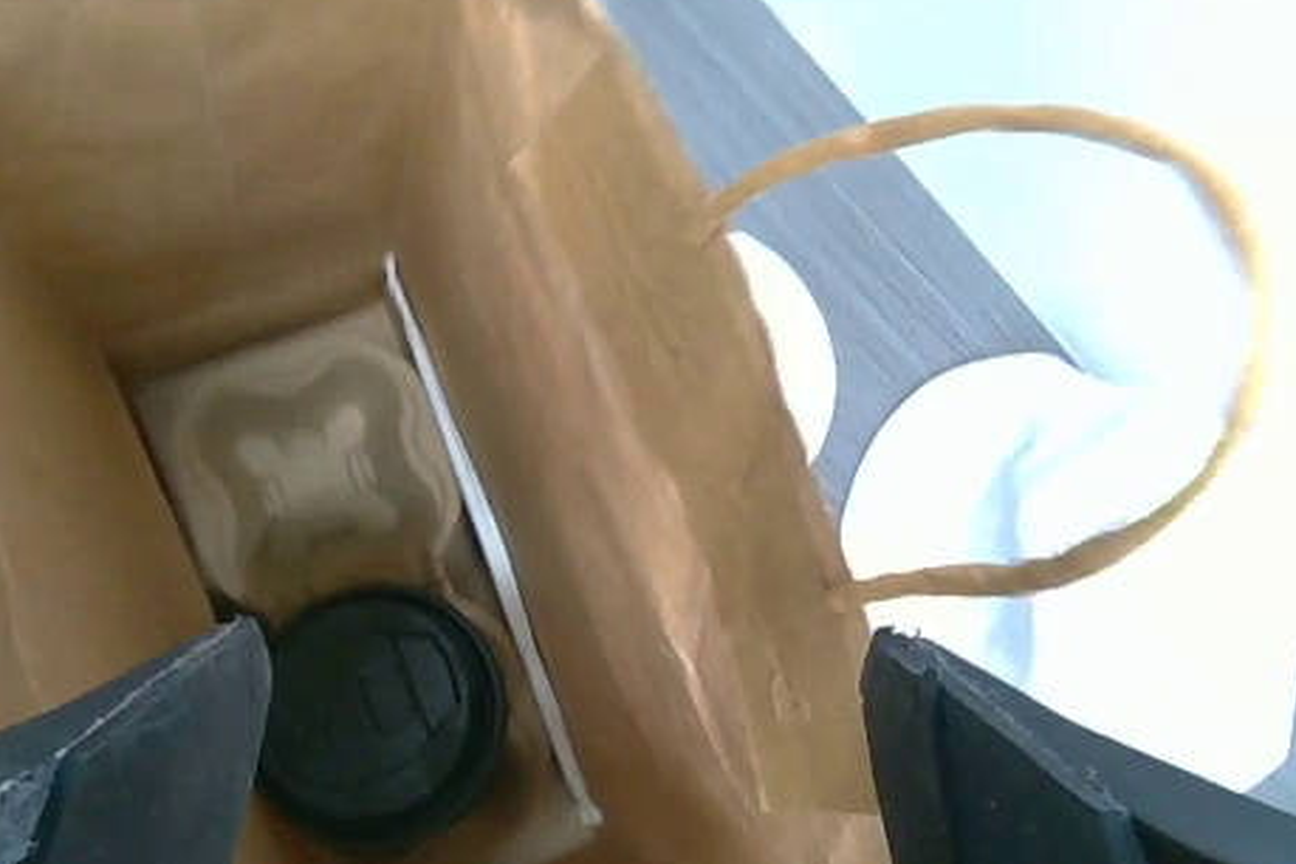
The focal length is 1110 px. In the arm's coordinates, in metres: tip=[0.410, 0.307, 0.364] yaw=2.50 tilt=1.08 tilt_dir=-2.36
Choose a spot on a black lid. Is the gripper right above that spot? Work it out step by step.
Black lid: at (388, 721)
Going straight down, the gripper lands at: (397, 696)
Error right in the image ≈ -0.003 m
Error up in the image ≈ -0.008 m
Image right, in the arm's axes = (cos(yaw), sin(yaw)) = (cos(2.50), sin(2.50)) = (-0.801, 0.598)
Image up, in the arm's axes = (-sin(yaw), cos(yaw)) = (-0.598, -0.801)
Move = error right · image right + error up · image up = -0.003 · (-0.801, 0.598) + (-0.008) · (-0.598, -0.801) = (0.007, 0.005) m
Goal = tip + move = (0.410, 0.307) + (0.007, 0.005) = (0.417, 0.312) m
Length of the move = √(0.007² + 0.005²) = 0.009 m
Lined up (within 0.02 m)? 0.009 < 0.02, so yes
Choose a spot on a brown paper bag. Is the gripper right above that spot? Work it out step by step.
Brown paper bag: at (142, 134)
Going straight down, the gripper lands at: (397, 696)
Error right in the image ≈ -0.077 m
Error up in the image ≈ 0.125 m
Image right, in the arm's axes = (cos(yaw), sin(yaw)) = (cos(2.50), sin(2.50)) = (-0.801, 0.598)
Image up, in the arm's axes = (-sin(yaw), cos(yaw)) = (-0.598, -0.801)
Move = error right · image right + error up · image up = -0.077 · (-0.801, 0.598) + 0.125 · (-0.598, -0.801) = (-0.013, -0.146) m
Goal = tip + move = (0.410, 0.307) + (-0.013, -0.146) = (0.397, 0.161) m
Length of the move = √((-0.013)² + (-0.146)²) = 0.147 m
Lined up (within 0.02 m)? 0.147 ≥ 0.02, so no
